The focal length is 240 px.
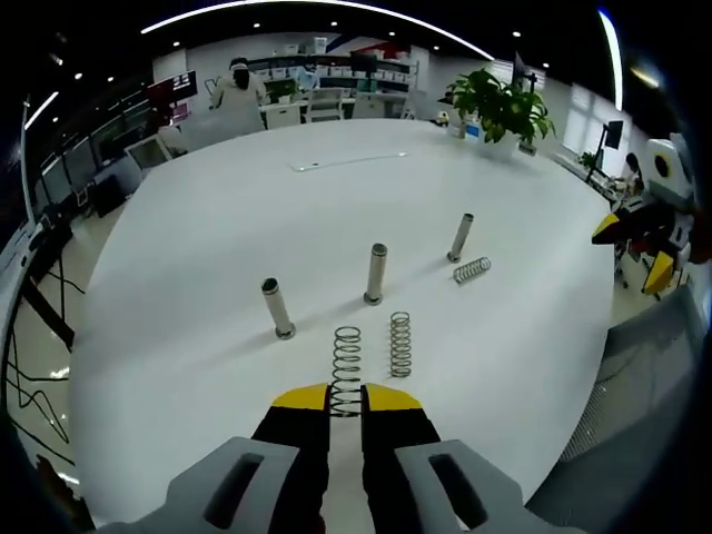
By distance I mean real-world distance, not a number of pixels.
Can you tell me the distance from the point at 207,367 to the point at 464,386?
20.5cm

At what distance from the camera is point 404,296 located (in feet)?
0.706

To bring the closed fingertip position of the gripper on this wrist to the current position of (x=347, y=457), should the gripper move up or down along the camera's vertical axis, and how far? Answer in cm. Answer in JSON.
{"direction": "down", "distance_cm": 5.8}

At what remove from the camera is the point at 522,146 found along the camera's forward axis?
96.8 centimetres

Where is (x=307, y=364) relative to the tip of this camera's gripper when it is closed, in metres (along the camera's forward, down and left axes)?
(0.052, 0.007, 0.036)

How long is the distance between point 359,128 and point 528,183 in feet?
2.105

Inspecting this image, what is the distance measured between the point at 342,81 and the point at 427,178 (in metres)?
5.500

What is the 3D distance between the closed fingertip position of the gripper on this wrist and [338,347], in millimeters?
63

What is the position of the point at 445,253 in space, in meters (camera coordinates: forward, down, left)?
(0.261, -0.029, -0.112)

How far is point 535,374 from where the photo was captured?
0.152 metres

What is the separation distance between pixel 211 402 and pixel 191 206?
0.358m

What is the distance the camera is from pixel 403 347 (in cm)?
17.9

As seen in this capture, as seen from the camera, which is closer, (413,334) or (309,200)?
(413,334)

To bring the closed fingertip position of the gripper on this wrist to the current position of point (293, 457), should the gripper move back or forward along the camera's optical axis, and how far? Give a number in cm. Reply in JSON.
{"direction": "back", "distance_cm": 6.5}

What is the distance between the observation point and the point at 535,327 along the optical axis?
0.186 metres

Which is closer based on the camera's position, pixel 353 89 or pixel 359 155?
pixel 359 155

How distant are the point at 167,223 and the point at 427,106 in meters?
1.917

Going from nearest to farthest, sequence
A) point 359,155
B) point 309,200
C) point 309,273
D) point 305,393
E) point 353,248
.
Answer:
point 305,393 → point 309,273 → point 353,248 → point 309,200 → point 359,155

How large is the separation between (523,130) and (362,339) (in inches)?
33.44

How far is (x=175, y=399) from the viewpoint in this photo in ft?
0.433

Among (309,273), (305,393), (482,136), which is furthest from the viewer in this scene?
(482,136)

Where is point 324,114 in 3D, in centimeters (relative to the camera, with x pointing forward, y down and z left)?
(242.9, -206.0, 33.3)

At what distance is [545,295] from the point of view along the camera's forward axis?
0.216 m

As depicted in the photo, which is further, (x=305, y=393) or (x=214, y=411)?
(x=214, y=411)

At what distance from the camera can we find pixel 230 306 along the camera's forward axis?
0.201 m

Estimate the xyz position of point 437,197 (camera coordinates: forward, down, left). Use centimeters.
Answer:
(36.4, -13.6, -14.7)

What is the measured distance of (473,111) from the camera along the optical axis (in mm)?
603
